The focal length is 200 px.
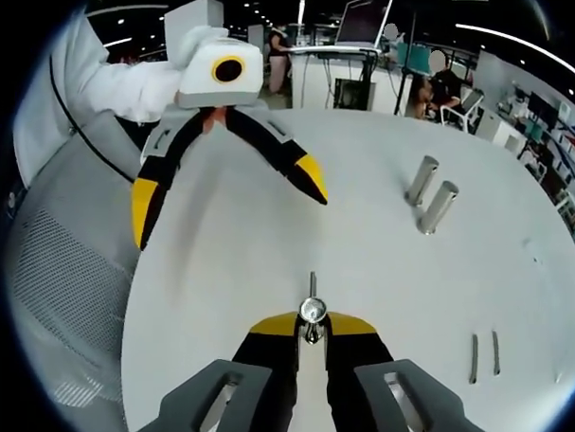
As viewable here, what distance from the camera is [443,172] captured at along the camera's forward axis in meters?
0.268

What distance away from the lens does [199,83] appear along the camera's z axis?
129 mm

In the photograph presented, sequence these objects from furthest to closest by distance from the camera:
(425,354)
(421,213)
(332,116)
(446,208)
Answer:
(332,116), (421,213), (446,208), (425,354)

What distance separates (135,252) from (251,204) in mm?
166

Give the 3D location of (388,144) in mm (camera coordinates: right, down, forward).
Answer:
(185, -135, 323)

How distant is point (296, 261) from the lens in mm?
176

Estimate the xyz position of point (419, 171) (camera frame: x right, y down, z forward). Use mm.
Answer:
(152, -55, 195)

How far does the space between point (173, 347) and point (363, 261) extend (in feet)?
0.614

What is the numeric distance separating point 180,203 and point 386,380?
0.269m

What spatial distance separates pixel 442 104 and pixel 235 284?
7.511 feet

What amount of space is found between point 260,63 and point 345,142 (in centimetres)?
22.4

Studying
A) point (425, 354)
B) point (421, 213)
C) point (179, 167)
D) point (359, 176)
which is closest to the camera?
point (425, 354)

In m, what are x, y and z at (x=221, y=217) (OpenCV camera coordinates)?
(-0.074, 0.001, 0.216)

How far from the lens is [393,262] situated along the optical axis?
16.8cm

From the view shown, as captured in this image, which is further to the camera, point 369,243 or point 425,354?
point 369,243

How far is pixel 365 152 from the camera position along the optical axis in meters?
0.300

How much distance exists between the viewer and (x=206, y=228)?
0.678ft

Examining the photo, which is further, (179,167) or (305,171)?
(179,167)

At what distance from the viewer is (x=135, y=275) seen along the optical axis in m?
0.168

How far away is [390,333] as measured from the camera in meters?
0.125

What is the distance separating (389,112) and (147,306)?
7.268ft

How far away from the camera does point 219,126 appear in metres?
0.401

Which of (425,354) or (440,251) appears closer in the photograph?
(425,354)
